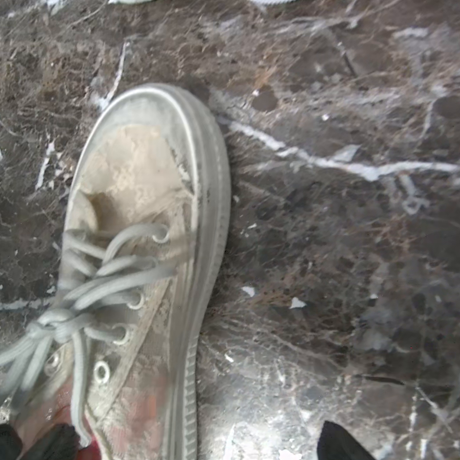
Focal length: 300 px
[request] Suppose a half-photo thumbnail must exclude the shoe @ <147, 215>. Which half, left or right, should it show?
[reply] right
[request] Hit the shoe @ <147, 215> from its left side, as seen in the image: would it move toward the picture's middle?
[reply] yes
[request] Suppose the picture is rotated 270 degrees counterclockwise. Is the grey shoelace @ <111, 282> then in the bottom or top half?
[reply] top
